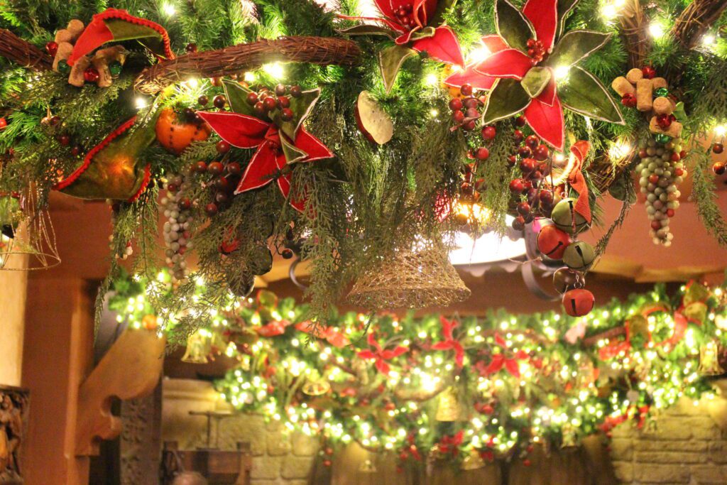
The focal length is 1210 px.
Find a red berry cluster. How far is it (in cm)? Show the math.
Location: (531, 180)
Endpoints: (520, 117), (531, 220)
Span in pixels = √((531 - 520)² + (220 - 117)²) = 104 px
Actual span ≈ 14.6 cm
Depth = focal length · actual span / span in pixels = 1210 · 14.6 / 104 = 169.9 cm
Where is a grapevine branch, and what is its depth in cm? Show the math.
Location: (246, 60)
Endpoints: (138, 78), (356, 45)
Span in pixels = √((356 - 138)² + (78 - 45)²) = 220 px
Actual span ≈ 30.2 cm
Depth = focal length · actual span / span in pixels = 1210 · 30.2 / 220 = 166.1 cm
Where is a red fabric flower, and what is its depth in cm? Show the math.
Location: (266, 149)
Endpoints: (199, 113), (329, 157)
Span in pixels = √((329 - 199)² + (157 - 113)²) = 137 px
Actual span ≈ 19.6 cm
Depth = focal length · actual span / span in pixels = 1210 · 19.6 / 137 = 173.1 cm
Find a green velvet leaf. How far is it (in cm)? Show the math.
Location: (588, 96)
Endpoints: (566, 81), (623, 123)
Span in pixels = √((623 - 566)² + (123 - 81)²) = 71 px
Actual span ≈ 9.4 cm
Depth = focal length · actual span / span in pixels = 1210 · 9.4 / 71 = 160.2 cm
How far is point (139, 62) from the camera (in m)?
1.770
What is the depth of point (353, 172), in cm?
174.7
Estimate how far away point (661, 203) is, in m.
1.718
